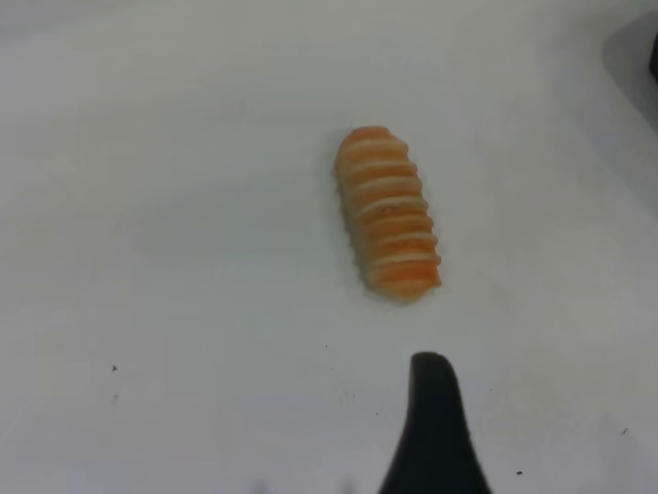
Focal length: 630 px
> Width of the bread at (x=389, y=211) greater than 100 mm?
no
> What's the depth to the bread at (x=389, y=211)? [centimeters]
approximately 47.0 cm
